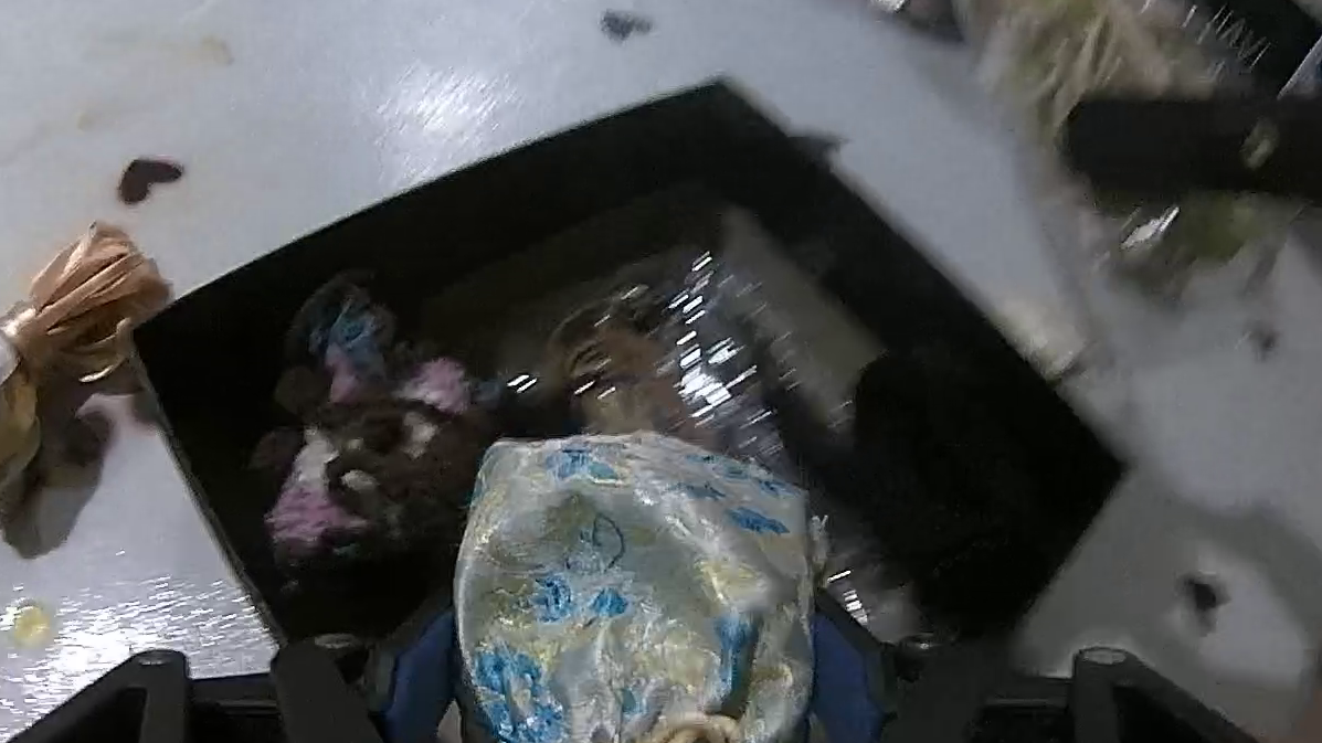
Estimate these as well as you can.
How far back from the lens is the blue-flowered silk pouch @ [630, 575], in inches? 5.2 inches
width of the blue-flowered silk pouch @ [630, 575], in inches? 2.3 inches
